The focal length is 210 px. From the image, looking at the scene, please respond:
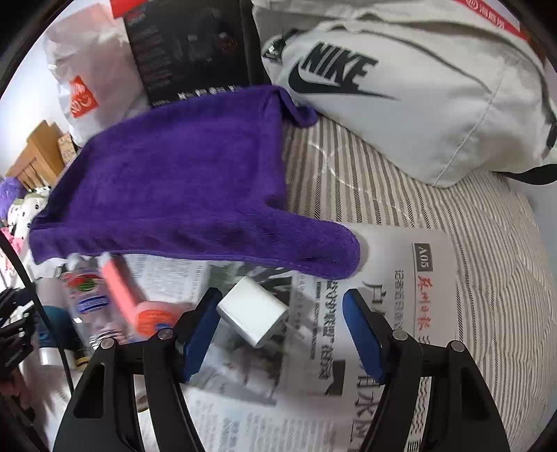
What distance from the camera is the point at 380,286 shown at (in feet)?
0.389

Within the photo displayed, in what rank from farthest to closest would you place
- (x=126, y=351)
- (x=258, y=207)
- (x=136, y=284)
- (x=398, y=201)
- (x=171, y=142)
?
1. (x=171, y=142)
2. (x=398, y=201)
3. (x=136, y=284)
4. (x=258, y=207)
5. (x=126, y=351)

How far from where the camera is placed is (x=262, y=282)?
0.130m

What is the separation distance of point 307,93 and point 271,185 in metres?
0.164

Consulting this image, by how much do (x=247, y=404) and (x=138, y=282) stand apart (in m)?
0.115

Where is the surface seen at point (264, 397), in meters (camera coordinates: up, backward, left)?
(-0.089, -0.094, 0.010)

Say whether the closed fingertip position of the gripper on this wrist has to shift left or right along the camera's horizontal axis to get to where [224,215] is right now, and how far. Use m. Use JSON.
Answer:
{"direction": "left", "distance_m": 0.032}

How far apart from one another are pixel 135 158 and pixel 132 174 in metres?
0.036

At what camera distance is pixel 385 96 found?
13.7 cm

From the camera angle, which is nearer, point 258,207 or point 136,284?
point 258,207

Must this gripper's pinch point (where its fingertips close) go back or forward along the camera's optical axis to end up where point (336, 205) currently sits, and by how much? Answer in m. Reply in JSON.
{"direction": "forward", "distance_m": 0.031}

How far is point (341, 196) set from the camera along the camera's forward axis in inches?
6.51

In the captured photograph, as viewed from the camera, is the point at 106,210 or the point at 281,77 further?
the point at 281,77

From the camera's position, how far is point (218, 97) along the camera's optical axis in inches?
8.53

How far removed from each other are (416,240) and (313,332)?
3.61 inches

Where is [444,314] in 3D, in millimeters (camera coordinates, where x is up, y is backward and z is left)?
(-50, -103, -104)

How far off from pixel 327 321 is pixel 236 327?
0.051 m

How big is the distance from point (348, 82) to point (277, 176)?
12.9 centimetres

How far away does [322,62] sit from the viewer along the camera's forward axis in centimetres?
16.3

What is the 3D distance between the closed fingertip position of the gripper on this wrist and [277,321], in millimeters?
29

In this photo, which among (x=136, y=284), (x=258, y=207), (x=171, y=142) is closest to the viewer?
(x=258, y=207)

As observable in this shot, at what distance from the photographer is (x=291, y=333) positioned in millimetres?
113

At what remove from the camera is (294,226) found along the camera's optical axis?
0.106m

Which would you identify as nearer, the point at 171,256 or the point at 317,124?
the point at 171,256

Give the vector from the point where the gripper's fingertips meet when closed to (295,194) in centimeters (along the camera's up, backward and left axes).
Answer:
(7.1, -3.9, -0.9)

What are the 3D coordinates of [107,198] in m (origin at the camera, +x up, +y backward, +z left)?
(0.044, -0.180, 0.200)

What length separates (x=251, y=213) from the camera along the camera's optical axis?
0.108 m
